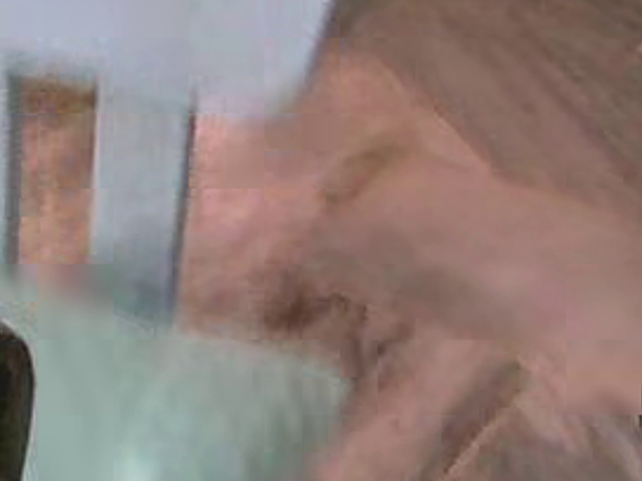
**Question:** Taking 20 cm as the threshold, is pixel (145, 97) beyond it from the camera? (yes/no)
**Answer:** Yes.

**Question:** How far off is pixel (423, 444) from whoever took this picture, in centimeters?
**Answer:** 87.2

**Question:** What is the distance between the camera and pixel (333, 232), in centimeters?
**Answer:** 107.0

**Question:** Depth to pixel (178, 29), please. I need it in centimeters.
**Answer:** 40.9

